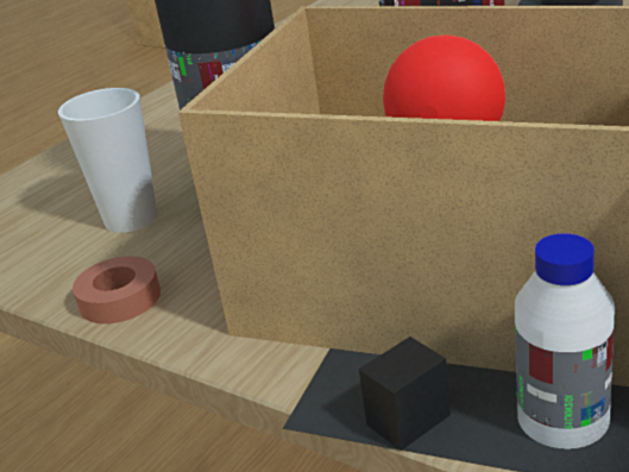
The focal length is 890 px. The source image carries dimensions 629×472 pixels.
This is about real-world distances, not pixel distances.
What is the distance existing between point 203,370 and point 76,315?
0.433 feet

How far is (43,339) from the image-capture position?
0.69 m

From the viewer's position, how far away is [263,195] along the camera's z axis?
1.806ft

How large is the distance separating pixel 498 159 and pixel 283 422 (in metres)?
0.21

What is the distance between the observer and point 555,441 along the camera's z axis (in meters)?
0.49

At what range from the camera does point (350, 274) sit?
1.833 feet

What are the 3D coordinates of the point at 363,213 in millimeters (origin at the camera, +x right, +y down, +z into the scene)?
(29, -14, 530)

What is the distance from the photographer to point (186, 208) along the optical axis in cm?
79.7

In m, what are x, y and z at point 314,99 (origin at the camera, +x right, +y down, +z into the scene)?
(0.000, -0.111, 0.721)

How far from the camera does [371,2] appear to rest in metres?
1.25

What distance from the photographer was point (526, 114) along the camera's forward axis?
668 mm

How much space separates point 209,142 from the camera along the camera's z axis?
1.783ft

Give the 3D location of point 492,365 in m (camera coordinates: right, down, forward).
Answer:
(0.112, 0.082, 0.556)

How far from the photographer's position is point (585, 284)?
1.481 ft

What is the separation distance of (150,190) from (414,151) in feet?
1.11
